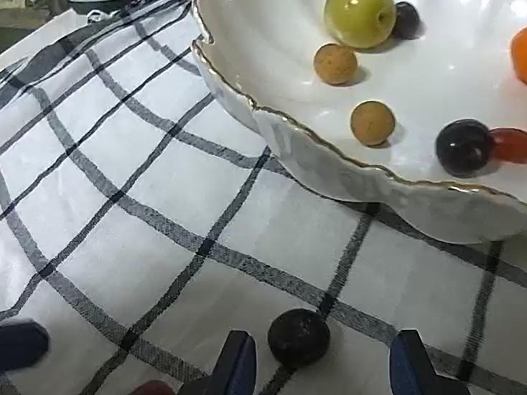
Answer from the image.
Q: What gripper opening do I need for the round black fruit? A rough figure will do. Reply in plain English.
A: Edge to edge, the round black fruit spans 1 in.
